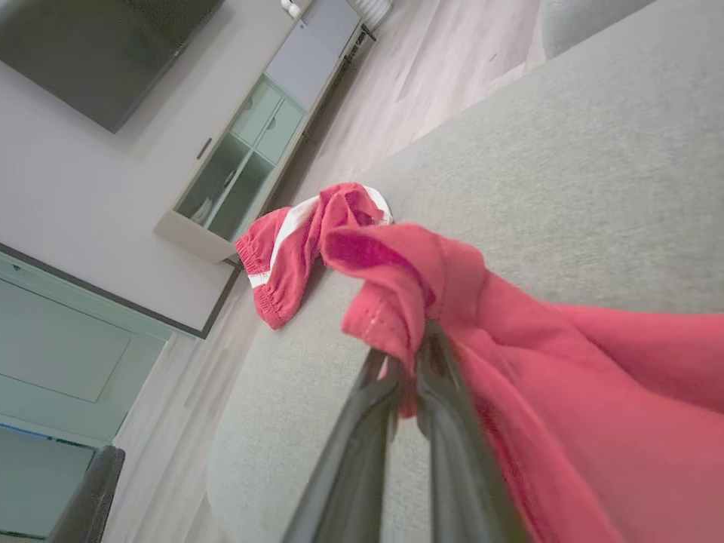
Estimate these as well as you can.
Tell me how far it is between the crumpled red garment at x=292, y=249 and the spot at pixel x=170, y=153. Report lengths in inches. Don't guess: give can't see it if it isn't shown. about 85.4 in
What is the depth value of the spot at pixel x=1, y=388? Report lengths in inches. about 91.4 in
What depth does the camera see the spot at pixel x=528, y=21 at? Report lengths in inches. about 47.7 in
